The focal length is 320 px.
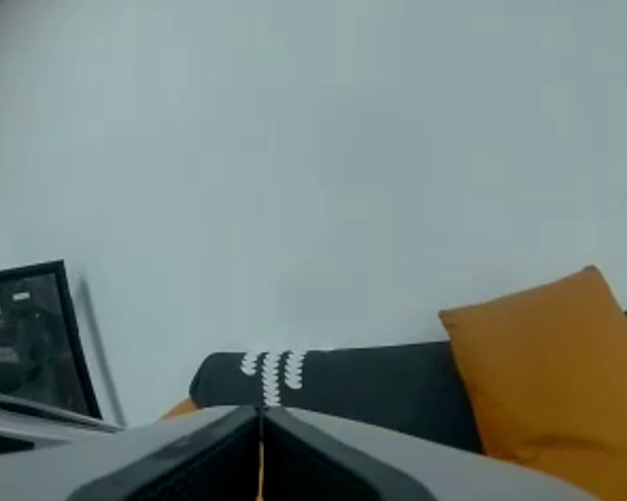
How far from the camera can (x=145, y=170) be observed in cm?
92.5

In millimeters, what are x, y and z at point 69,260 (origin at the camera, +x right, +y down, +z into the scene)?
(-975, 37, 1070)

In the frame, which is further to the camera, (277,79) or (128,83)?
(128,83)

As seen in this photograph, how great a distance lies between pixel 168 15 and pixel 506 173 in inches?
42.74

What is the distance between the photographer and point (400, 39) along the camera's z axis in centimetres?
71.2

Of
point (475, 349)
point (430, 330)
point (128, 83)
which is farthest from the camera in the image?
point (128, 83)

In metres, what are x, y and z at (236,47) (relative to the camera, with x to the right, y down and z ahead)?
(-0.203, -0.579, 0.808)

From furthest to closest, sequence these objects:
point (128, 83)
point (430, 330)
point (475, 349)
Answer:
point (128, 83), point (430, 330), point (475, 349)

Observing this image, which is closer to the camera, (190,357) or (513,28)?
(513,28)

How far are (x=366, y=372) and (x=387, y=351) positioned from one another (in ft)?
0.242

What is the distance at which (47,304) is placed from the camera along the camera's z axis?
3.043ft

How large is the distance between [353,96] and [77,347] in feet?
4.094

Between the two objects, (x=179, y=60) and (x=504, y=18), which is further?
(x=179, y=60)

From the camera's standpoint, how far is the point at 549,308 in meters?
0.594

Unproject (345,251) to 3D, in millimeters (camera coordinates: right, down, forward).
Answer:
(80, 3, 810)

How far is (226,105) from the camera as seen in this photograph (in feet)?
2.743

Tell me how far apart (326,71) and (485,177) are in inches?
18.27

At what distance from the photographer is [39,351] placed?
2.951 feet

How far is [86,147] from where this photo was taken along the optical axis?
0.980 metres

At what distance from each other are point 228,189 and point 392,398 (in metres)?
0.689

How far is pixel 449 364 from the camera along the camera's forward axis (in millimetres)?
723

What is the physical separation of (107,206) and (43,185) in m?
0.442

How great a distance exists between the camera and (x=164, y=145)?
2.943 ft
